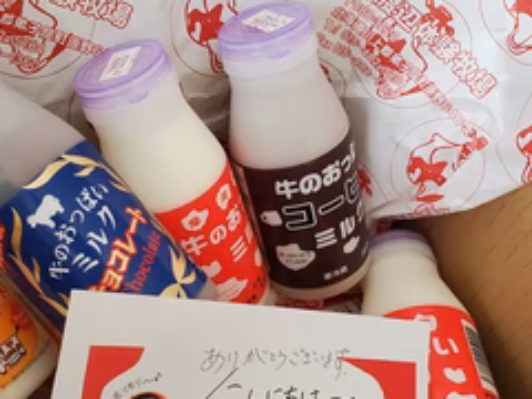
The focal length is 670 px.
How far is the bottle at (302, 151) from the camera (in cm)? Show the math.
Edge pixels: (252, 6), (335, 298)
True size ≈ 14.2 cm
Size in pixels = √((335 - 252)² + (298 - 6)²) = 304 px
Depth = focal length × true size / size in pixels = 670 × 14.2 / 304 = 31.3 cm
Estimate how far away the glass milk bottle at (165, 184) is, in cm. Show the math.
Edge pixels: (104, 50), (255, 303)
True size ≈ 13.1 cm
Size in pixels = √((255 - 104)² + (303 - 50)²) = 295 px
Depth = focal length × true size / size in pixels = 670 × 13.1 / 295 = 29.8 cm
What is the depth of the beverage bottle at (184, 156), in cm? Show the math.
Edge pixels: (102, 50), (255, 304)
True size ≈ 13.2 cm
Size in pixels = √((255 - 102)² + (304 - 50)²) = 297 px
Depth = focal length × true size / size in pixels = 670 × 13.2 / 297 = 29.8 cm
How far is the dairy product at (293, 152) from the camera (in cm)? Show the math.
Edge pixels: (248, 9), (340, 296)
True size ≈ 14.1 cm
Size in pixels = √((340 - 248)² + (296 - 9)²) = 301 px
Depth = focal length × true size / size in pixels = 670 × 14.1 / 301 = 31.4 cm
